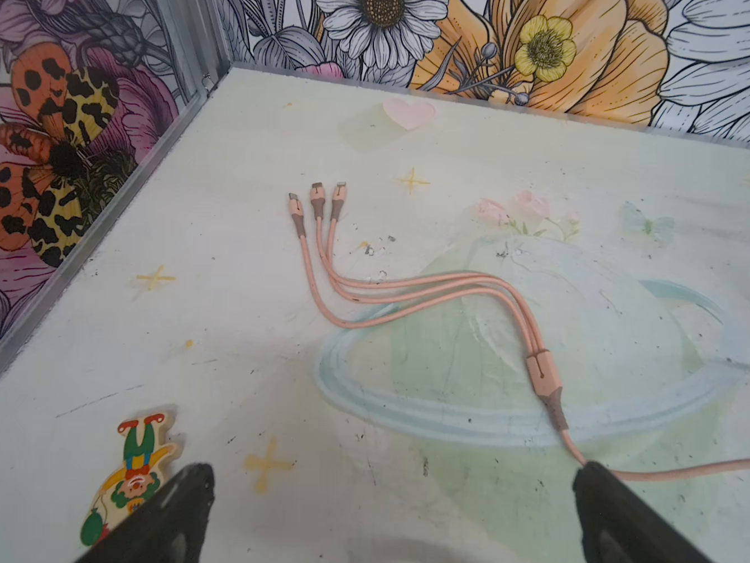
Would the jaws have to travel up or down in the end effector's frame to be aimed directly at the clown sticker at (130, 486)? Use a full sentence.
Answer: In the gripper frame, the vertical direction toward the clown sticker at (130, 486) is down.
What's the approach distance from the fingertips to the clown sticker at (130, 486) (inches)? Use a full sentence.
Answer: Along where the gripper points, the separation between its tips and the clown sticker at (130, 486) is 2.0 in.
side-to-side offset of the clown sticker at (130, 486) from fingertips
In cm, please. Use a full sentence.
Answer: The left-right offset of the clown sticker at (130, 486) with respect to the end effector is 11.8 cm left.
